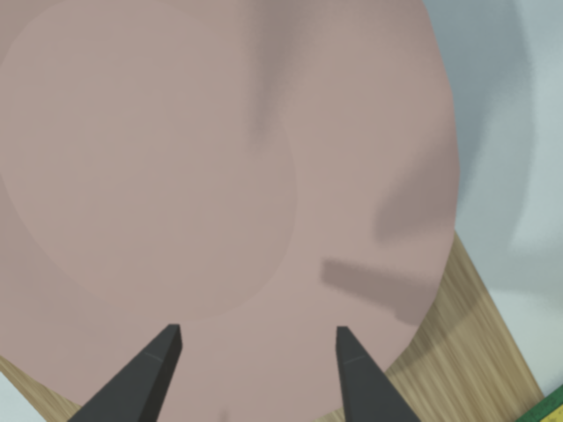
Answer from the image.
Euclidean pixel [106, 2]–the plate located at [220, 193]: 7.6 cm
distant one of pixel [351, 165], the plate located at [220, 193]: the plate located at [220, 193]
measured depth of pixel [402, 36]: 9.5 cm
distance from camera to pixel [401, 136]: 10.7 cm
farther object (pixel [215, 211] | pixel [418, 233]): pixel [215, 211]
